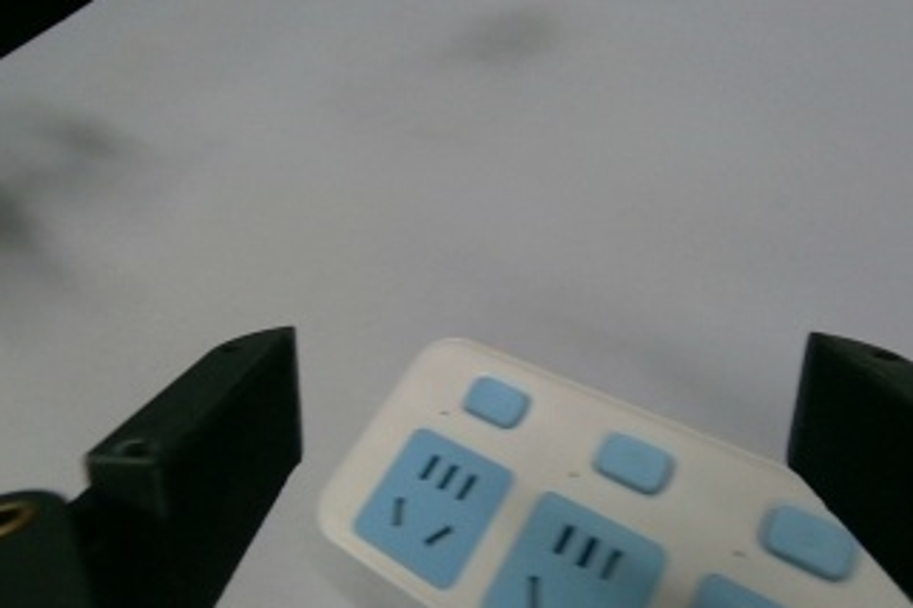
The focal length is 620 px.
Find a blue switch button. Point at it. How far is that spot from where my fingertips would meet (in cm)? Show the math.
Where the fingertips would meet: at (531, 348), depth: about 11.2 cm
Blue switch button: at (632, 461), depth: about 15.6 cm
Ahead = object depth - fingertip depth = 15.6 - 11.2 = 4.4 cm
Right of the fingertips: about 2.9 cm
Down from the fingertips: about 3.1 cm
Straight-line distance = sqrt(ahead^2 + right^2 + down^2) = sqrt(4.4^2 + 2.9^2 + 3.1^2) = 6.1 cm
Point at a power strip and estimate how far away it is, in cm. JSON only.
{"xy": [590, 532], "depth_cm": 14.9}
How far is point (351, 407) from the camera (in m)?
0.224
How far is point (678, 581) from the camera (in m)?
0.138
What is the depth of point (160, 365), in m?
0.263
